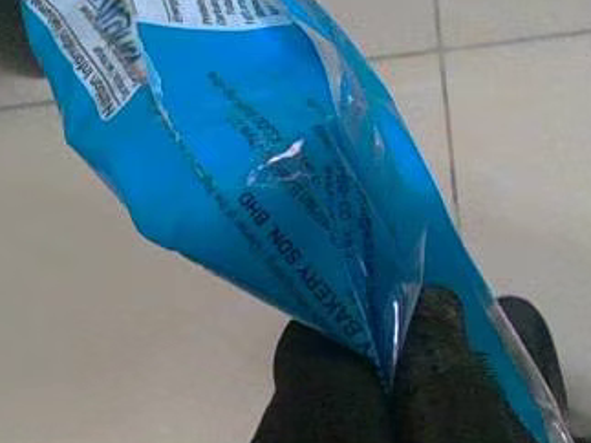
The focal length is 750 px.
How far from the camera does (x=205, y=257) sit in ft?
0.287

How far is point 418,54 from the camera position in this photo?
0.628m

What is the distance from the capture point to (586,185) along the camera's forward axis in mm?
590

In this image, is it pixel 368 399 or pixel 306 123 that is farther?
pixel 306 123

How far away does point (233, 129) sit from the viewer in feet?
0.319

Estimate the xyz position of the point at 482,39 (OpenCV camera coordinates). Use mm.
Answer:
(152, -148, 620)

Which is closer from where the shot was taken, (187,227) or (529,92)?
(187,227)

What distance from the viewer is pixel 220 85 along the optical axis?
0.105 metres

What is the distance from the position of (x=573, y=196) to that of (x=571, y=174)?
0.018 m

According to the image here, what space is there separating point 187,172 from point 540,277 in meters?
0.534

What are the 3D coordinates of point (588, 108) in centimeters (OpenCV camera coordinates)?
(23.2, -8.9, 59.8)

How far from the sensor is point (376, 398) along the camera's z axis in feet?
0.240

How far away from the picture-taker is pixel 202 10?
11.9cm

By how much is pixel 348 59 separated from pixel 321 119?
0.025m

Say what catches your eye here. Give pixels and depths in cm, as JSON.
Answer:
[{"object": "blue wrapper", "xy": [233, 132], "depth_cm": 9.7}]

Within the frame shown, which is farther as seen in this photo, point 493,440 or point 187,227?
point 187,227

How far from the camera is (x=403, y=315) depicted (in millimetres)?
85
